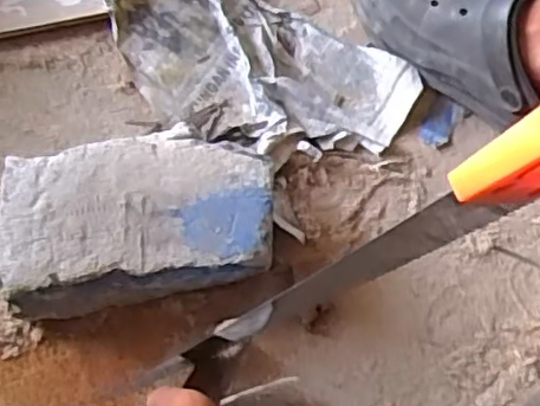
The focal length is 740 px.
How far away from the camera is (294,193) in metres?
0.617

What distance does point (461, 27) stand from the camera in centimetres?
56.9

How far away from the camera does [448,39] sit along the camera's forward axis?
1.893ft

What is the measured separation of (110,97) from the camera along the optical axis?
2.111 ft

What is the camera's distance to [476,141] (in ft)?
2.079

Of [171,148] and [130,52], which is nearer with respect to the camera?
[171,148]

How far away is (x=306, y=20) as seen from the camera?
653mm

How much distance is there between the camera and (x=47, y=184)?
0.551 meters

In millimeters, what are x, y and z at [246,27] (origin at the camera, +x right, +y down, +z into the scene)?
(-21, -153, 643)

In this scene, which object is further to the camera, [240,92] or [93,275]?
[240,92]

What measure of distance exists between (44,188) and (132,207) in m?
0.068

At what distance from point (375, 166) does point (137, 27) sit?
0.785ft

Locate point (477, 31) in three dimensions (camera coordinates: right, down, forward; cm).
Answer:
(15.9, -13.1, 56.0)

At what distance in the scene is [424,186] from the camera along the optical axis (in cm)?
62.4

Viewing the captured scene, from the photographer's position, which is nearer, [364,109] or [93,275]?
[93,275]

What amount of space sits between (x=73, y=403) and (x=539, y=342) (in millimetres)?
369

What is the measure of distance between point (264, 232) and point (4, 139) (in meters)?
0.256

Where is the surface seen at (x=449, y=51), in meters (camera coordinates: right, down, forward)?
(0.142, -0.119, 0.579)

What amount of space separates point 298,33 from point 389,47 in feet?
0.269

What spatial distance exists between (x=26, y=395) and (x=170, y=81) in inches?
11.11

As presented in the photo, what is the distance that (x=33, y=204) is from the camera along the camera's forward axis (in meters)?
0.548
